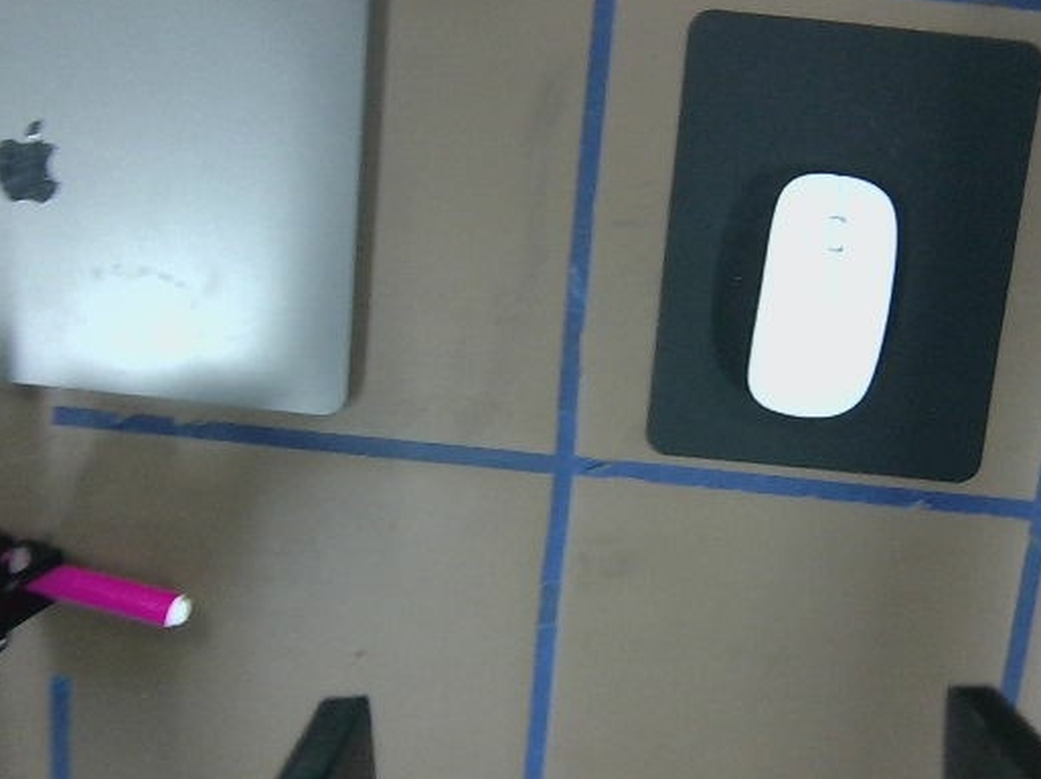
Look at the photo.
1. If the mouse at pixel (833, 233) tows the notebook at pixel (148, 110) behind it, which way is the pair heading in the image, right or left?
right
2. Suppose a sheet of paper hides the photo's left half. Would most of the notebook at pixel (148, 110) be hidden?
yes
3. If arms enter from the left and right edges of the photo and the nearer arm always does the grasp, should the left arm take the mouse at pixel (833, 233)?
no
